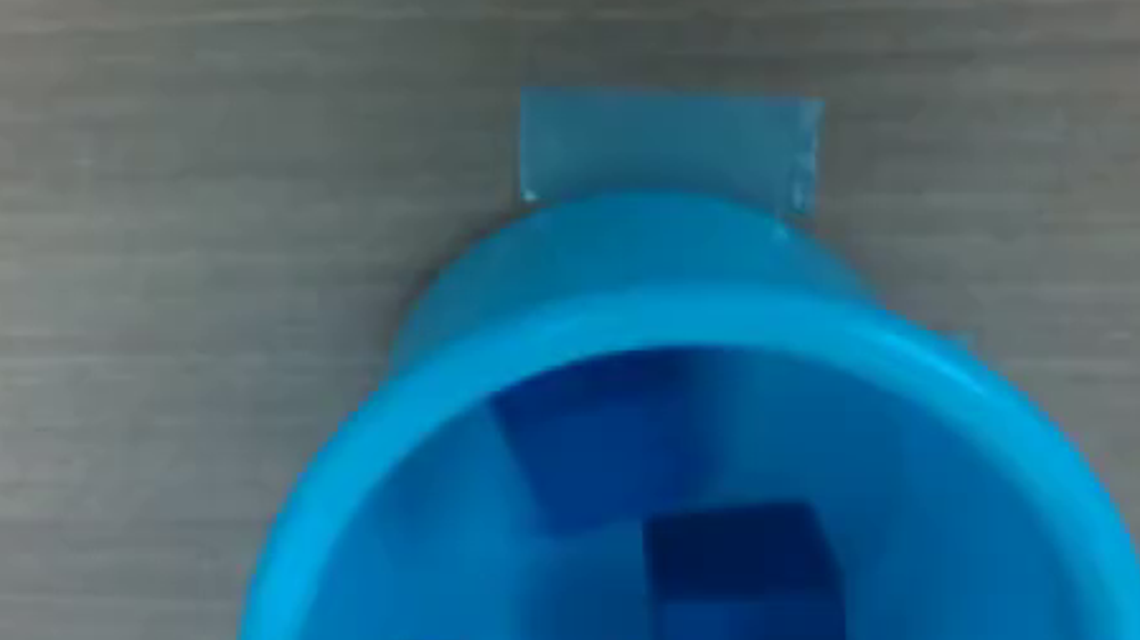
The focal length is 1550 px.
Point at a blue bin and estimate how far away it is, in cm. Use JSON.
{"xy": [978, 542], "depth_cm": 20.0}
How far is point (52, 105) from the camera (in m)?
0.235
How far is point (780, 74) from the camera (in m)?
0.227
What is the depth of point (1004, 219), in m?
0.231
